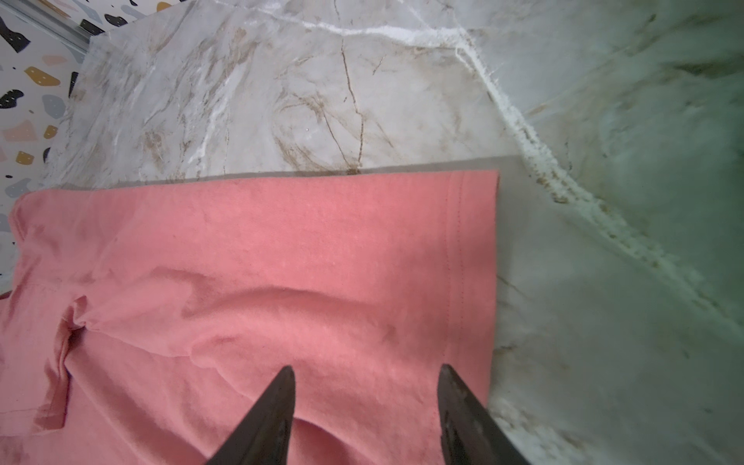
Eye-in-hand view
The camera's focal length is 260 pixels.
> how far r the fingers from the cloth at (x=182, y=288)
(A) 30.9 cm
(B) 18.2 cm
B
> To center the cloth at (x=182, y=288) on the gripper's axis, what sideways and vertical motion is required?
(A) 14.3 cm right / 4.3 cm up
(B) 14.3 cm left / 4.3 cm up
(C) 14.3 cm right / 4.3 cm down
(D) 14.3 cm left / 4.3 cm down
D
